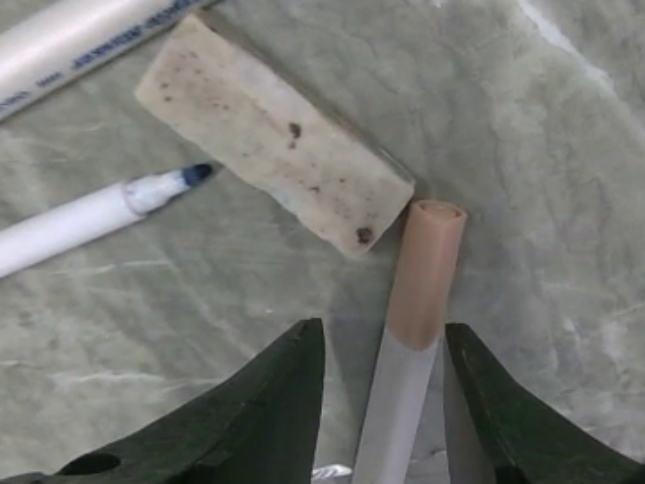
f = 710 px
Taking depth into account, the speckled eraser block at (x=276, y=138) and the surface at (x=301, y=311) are 0.046 m apart.
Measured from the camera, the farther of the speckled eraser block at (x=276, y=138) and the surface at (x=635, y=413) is the surface at (x=635, y=413).
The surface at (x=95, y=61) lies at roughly 0.141 m from the camera.
